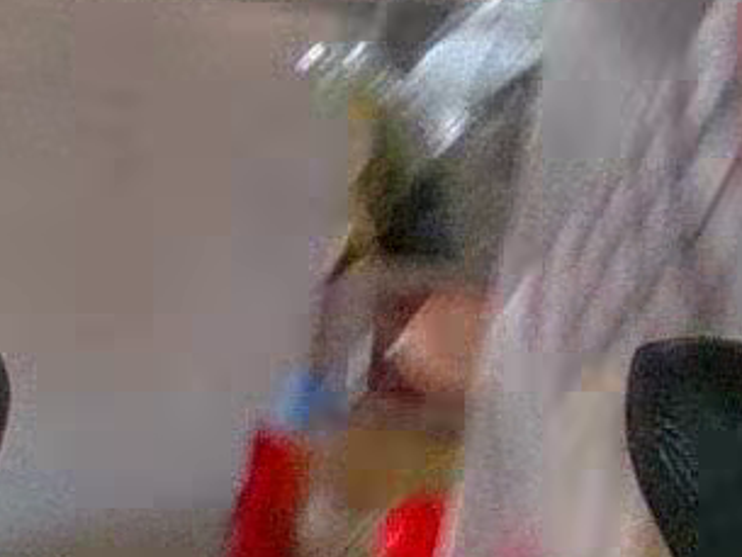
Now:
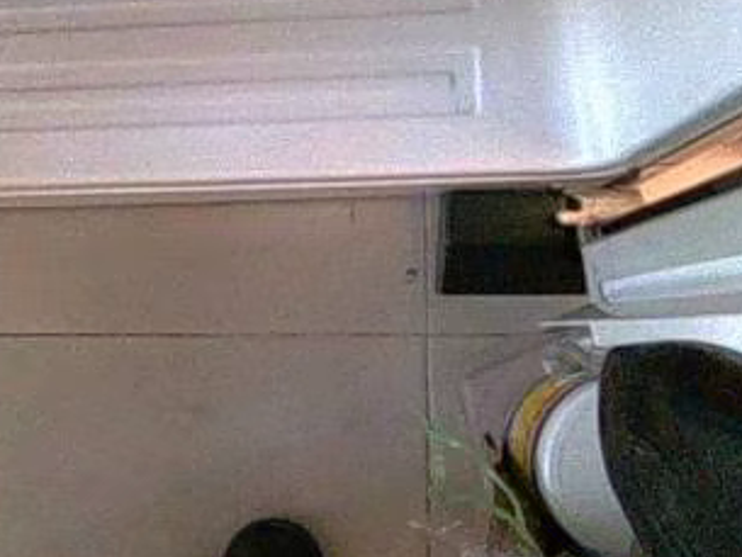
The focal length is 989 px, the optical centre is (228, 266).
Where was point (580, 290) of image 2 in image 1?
hidden
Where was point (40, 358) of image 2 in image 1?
out of view
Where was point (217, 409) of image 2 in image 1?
[144, 170]
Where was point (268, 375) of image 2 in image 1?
[194, 146]
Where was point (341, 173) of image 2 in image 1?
out of view
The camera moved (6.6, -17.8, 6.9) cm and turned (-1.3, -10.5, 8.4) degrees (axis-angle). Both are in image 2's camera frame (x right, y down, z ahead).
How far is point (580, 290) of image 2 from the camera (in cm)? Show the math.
Same point in image 1: hidden, so can't triangulate
Depth by eye ≈ 60.1 cm
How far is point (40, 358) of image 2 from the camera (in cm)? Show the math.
Same point in image 1: out of view, so can't triangulate
Depth by eye ≈ 65.2 cm
